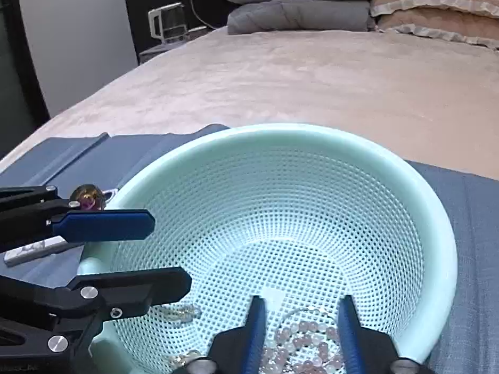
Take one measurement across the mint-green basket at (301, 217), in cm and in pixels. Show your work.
Physical size ≈ 14.8 cm
Edge pixels: (255, 125), (274, 332)
Apparent size = sqrt((274 - 255)^2 + (332 - 125)^2) = 208 px
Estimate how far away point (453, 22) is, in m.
0.967
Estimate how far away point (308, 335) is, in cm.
19.9
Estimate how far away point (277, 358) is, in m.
0.189
